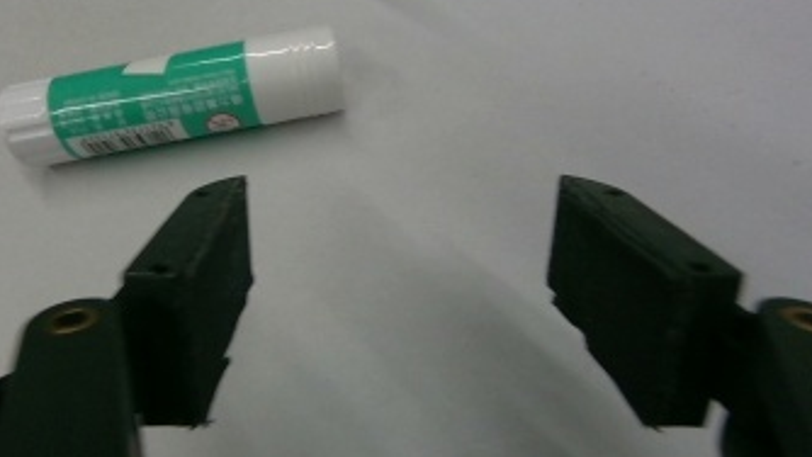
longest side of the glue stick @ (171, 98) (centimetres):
9.8
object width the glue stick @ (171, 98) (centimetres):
2.4
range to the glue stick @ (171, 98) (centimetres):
14.9
